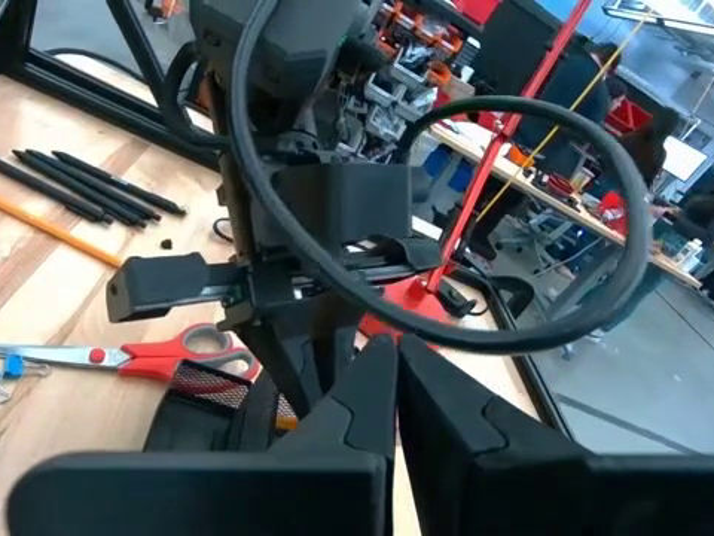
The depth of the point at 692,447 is 273.9 cm.
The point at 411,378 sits 8.5 cm from the camera.
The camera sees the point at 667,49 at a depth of 459.1 cm.
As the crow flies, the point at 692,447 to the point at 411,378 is 341.3 cm.
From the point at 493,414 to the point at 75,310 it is 37.1 cm.
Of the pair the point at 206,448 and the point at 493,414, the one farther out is the point at 206,448.
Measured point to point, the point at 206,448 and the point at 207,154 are 42.7 cm apart.
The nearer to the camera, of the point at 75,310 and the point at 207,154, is the point at 75,310.
